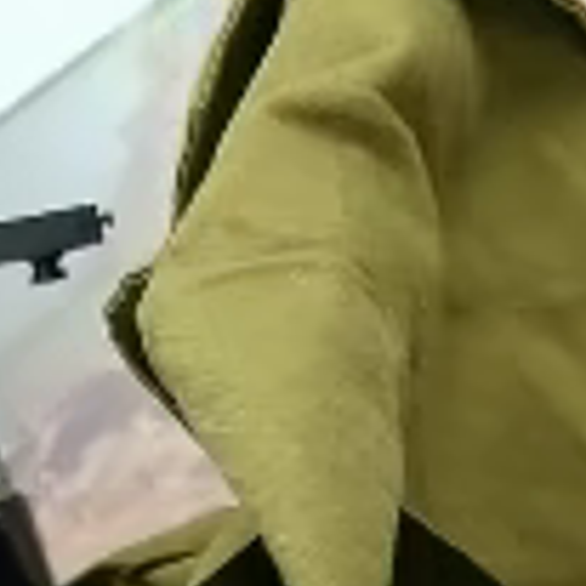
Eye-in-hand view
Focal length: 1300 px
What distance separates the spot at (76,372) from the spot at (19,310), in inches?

roughly 4.6 in

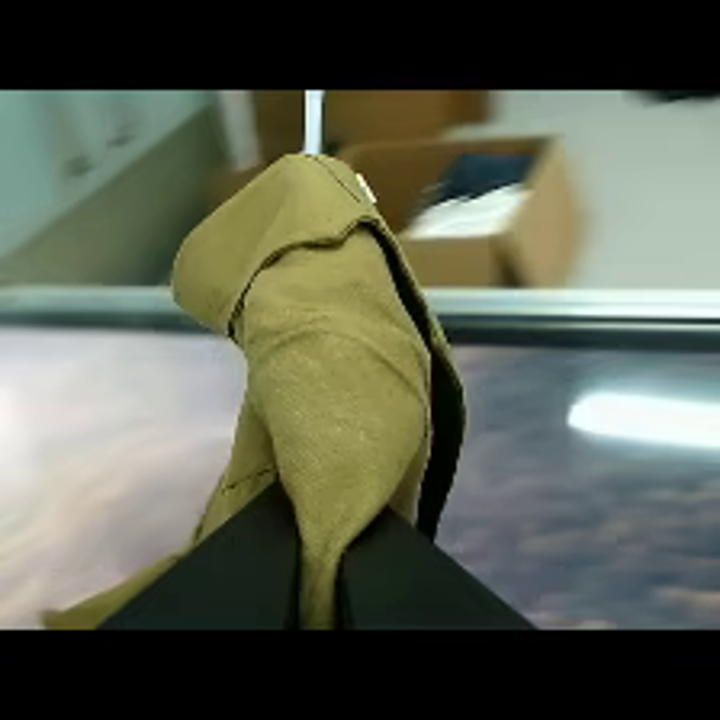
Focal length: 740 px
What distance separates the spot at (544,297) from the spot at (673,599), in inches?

roughly 20.0 in

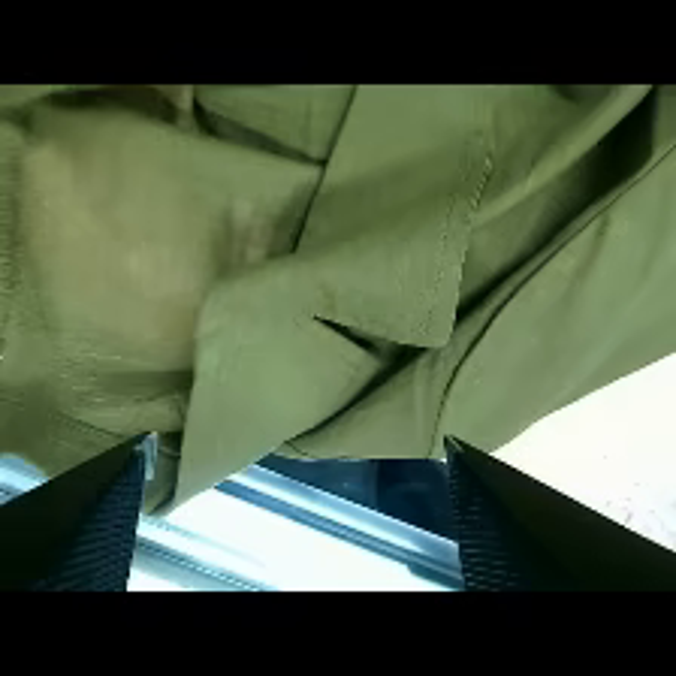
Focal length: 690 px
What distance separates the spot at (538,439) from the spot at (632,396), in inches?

roughly 1.6 in

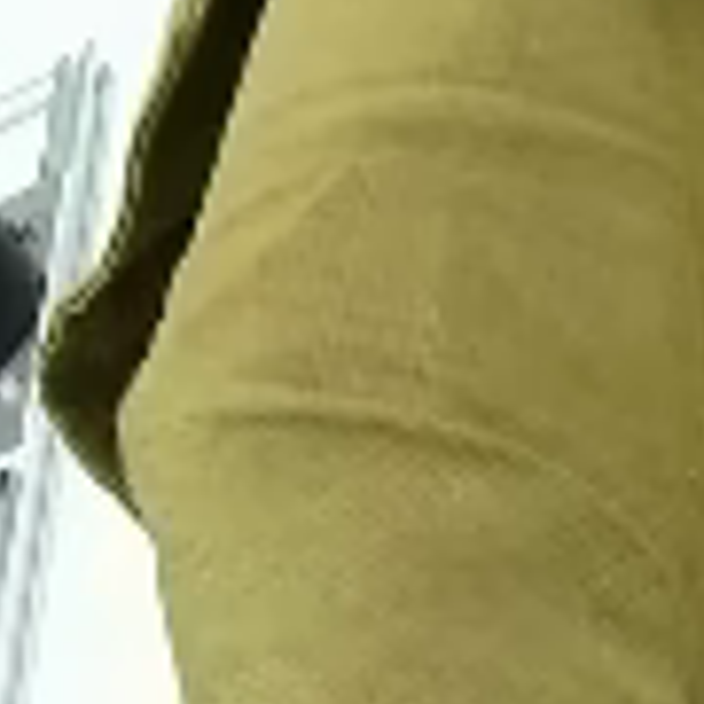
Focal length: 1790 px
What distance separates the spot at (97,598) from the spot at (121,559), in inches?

roughly 0.7 in

